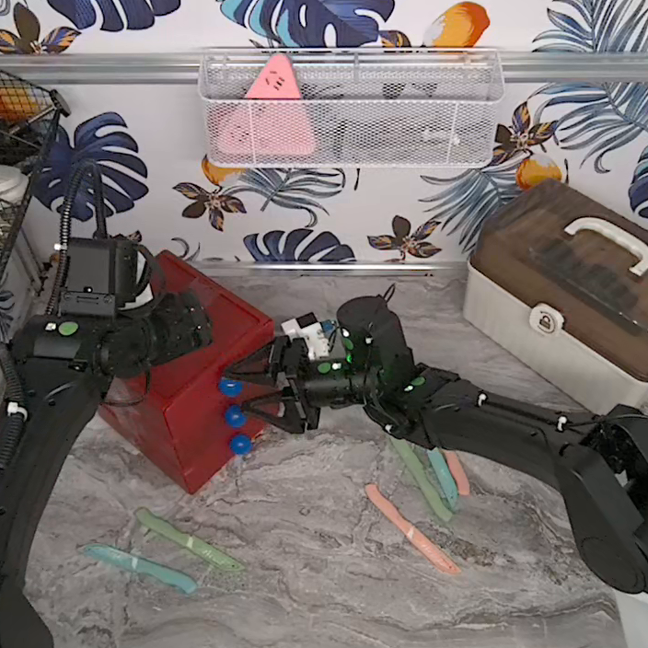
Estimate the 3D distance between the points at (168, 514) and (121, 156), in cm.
57.6
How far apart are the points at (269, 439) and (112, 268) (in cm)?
45.7
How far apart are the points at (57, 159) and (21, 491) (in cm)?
77.4
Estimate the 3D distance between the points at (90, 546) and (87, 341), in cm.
45.5
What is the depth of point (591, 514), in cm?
53.2
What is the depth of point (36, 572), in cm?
89.7
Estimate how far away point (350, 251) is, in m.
1.261
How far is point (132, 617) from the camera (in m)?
0.859
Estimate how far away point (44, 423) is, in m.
0.512
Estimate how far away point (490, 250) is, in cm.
103.3
